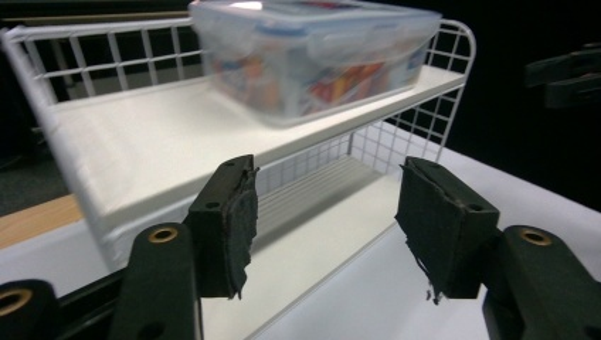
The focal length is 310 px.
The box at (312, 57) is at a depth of 19 cm.
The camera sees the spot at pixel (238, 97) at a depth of 24 cm.
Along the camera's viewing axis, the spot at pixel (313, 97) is 21 cm out.
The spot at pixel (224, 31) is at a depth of 21 cm.
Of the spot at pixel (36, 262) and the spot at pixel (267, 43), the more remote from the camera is the spot at pixel (36, 262).
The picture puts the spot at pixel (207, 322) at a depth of 29 cm.
